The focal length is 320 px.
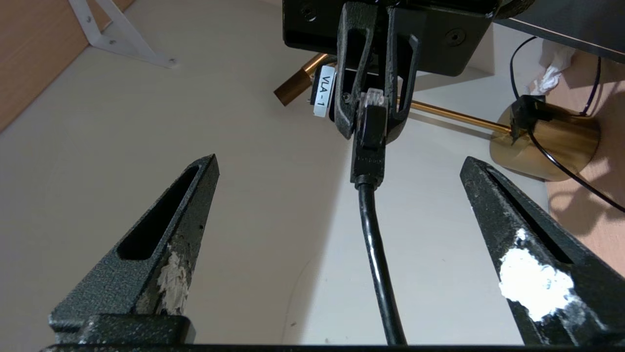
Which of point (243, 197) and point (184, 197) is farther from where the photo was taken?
point (243, 197)

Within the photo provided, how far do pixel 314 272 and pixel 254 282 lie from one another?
80 millimetres

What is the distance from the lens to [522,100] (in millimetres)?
521

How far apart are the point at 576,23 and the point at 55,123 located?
0.739 m

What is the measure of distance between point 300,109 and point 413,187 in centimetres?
23.7

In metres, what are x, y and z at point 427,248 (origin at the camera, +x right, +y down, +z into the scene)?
(0.169, 0.104, 0.478)

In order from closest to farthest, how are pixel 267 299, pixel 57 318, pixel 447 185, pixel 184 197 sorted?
1. pixel 57 318
2. pixel 184 197
3. pixel 267 299
4. pixel 447 185

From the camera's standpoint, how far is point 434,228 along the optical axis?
498mm

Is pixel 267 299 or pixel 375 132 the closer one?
pixel 375 132

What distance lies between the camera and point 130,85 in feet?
1.720

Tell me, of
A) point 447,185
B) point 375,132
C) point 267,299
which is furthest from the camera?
point 447,185

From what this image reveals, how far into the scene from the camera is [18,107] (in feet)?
1.511

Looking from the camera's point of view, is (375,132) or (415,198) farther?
(415,198)

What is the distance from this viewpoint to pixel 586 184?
1.494 feet

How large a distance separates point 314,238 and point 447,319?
0.692 feet

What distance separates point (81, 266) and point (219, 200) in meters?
0.182

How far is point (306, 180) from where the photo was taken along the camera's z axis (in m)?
0.501

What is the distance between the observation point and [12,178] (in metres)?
0.421

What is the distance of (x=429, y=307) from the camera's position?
435mm

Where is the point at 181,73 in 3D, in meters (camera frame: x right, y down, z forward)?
(-0.233, -0.184, 0.555)

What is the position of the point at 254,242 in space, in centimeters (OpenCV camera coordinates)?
(-8.3, 8.8, 43.9)

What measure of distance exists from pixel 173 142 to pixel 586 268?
1.663 feet

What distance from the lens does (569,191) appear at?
53.1cm
